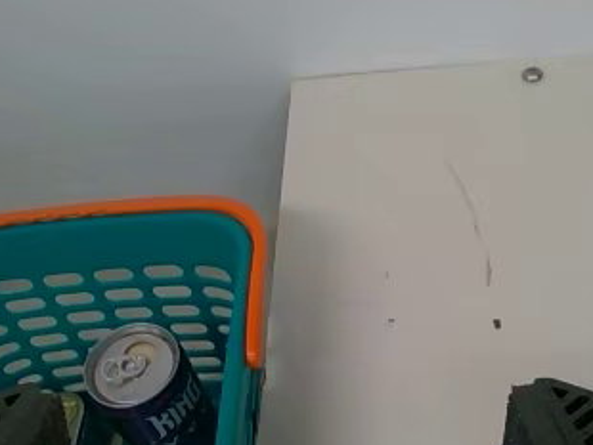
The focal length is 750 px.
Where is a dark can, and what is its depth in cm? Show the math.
Pixel: (142, 384)
Edge pixels: (131, 442), (201, 385)
Size in the image = √((201 - 131)² + (442 - 385)²) = 90 px
True size ≈ 5.0 cm
Distance from the camera = focal length · true size / size in the image = 750 · 5.0 / 90 = 41.7 cm
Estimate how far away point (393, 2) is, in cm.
49.3
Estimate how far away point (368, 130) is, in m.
0.505
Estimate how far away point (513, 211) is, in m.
0.449
